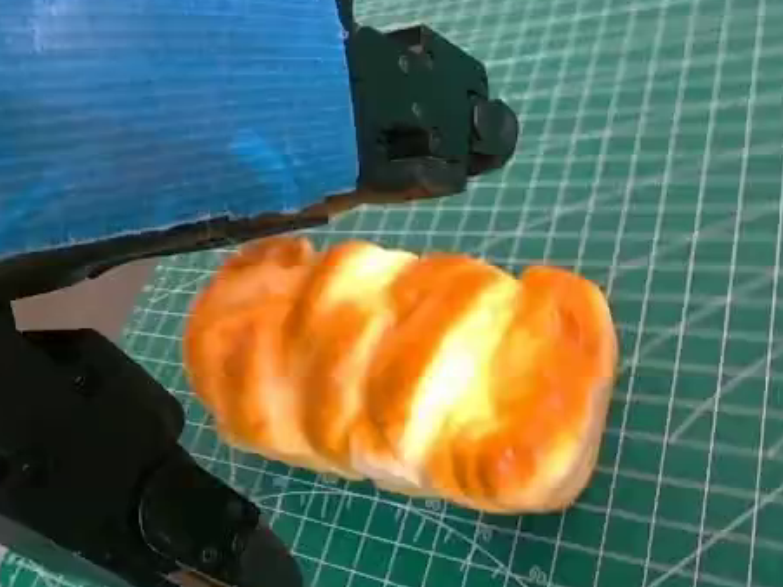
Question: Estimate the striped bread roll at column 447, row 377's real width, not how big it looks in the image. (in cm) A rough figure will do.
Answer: Approximately 6 cm.

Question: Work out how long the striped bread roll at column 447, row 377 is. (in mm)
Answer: Probably 108 mm.

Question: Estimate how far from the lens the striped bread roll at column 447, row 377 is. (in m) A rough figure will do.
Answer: I'd say 0.15 m.

